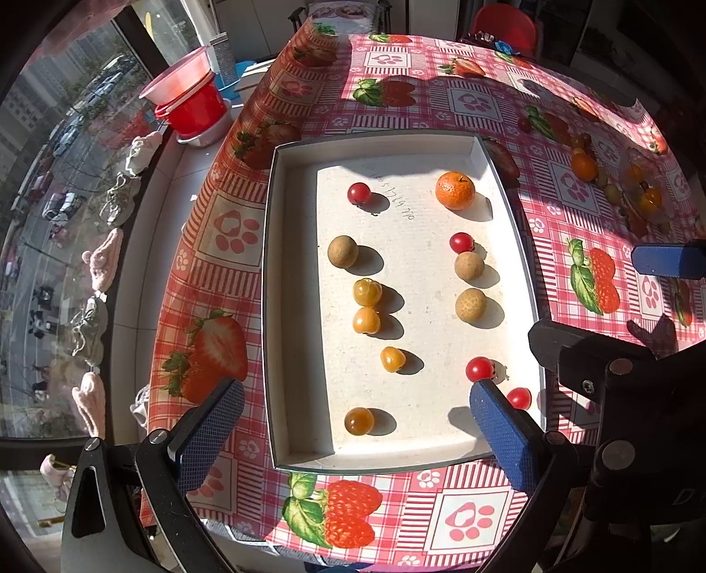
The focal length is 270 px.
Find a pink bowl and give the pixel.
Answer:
(177,82)

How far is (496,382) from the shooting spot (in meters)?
0.20

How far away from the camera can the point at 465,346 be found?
207mm

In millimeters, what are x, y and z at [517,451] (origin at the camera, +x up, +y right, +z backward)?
(-49, 52, -66)

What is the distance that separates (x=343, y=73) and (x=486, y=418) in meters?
0.46

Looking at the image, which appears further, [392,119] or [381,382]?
[392,119]

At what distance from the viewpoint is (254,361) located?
22.3 centimetres

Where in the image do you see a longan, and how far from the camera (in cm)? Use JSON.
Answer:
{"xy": [469, 266], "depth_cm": 19.9}

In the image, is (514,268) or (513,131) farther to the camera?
(513,131)

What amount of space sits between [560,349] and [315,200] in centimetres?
23.6

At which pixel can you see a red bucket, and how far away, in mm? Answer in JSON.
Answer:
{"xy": [194, 110], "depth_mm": 845}

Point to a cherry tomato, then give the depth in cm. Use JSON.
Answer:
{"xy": [358, 193], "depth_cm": 22.9}

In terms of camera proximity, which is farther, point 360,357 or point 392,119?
point 392,119

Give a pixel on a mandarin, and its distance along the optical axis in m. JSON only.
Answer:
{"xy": [456, 190], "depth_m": 0.209}

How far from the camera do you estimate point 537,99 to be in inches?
11.01

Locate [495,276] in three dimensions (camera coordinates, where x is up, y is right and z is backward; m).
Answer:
(0.022, 0.124, -0.218)

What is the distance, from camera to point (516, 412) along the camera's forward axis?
0.08 metres

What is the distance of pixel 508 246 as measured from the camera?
20.6 cm

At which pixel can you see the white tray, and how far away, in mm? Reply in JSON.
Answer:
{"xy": [291, 309], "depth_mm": 227}

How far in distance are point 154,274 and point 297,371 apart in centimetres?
105.2

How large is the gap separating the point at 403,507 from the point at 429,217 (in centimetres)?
26.0

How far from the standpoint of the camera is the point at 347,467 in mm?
171

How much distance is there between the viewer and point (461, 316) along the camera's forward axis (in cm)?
19.6
